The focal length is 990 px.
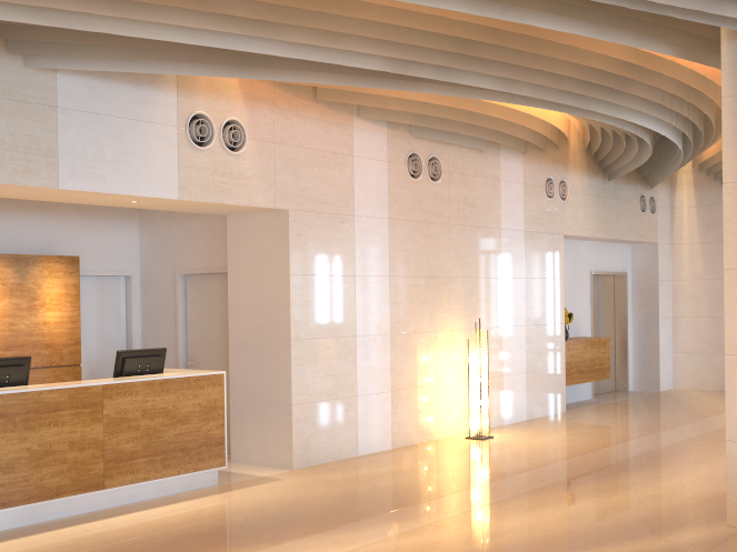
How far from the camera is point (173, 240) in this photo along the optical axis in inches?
444

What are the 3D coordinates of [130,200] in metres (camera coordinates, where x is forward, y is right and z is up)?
(8.82, -2.10, 0.66)

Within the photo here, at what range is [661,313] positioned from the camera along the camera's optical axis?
1712 cm

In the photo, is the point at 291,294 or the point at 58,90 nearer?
the point at 58,90

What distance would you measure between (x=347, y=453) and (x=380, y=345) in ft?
4.17

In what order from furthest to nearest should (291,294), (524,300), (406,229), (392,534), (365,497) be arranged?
(524,300), (406,229), (291,294), (365,497), (392,534)

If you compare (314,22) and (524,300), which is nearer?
(314,22)

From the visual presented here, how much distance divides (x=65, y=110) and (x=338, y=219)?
132 inches

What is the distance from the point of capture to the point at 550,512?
25.0ft

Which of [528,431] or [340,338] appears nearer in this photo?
[340,338]

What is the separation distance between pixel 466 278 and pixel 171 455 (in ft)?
16.3

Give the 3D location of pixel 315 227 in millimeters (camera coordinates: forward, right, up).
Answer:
(10168, -545, 500)

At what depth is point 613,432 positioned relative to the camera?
1202 cm

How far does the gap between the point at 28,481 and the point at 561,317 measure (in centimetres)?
866

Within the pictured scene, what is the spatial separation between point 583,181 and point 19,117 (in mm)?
9345

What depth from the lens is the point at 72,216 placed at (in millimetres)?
10989

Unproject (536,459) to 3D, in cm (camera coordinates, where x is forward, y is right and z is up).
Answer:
(1016, 175, -191)

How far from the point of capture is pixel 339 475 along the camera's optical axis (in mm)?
9435

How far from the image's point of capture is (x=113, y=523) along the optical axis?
7594 mm

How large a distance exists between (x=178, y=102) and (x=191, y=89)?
0.69 ft

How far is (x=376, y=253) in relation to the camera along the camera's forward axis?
35.9 feet

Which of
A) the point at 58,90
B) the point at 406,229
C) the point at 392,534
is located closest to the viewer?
the point at 392,534

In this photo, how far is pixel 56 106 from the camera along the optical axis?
7.87 meters
